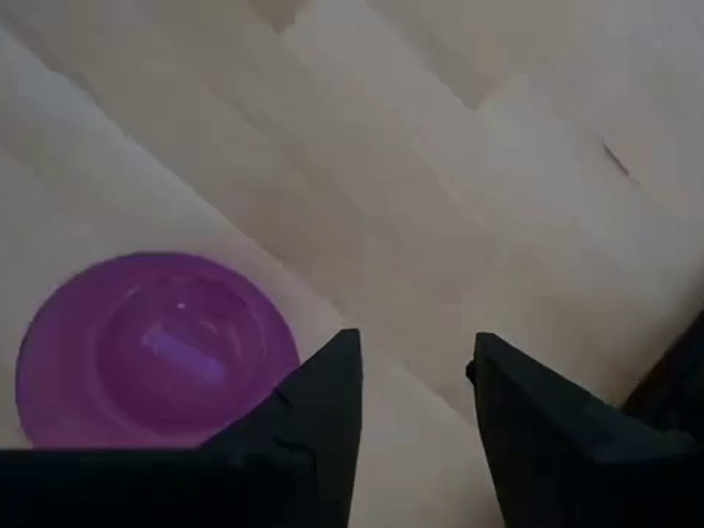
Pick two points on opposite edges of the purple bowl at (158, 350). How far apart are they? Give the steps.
True span ≈ 14.5 cm
Edge pixels: (18, 350), (296, 350)
Span in the image = 296 − 18 = 278 px
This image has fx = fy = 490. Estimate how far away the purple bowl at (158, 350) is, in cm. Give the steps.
Depth = focal length × true span / span in the image = 490 × 14.5 / 278 = 25.6 cm
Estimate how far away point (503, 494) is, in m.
0.088
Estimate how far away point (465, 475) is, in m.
0.306
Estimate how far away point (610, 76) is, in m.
0.282
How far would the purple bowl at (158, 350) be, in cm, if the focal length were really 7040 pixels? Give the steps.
Depth = focal length × true span / span in the image = 7040 × 14.5 / 278 = 367.2 cm
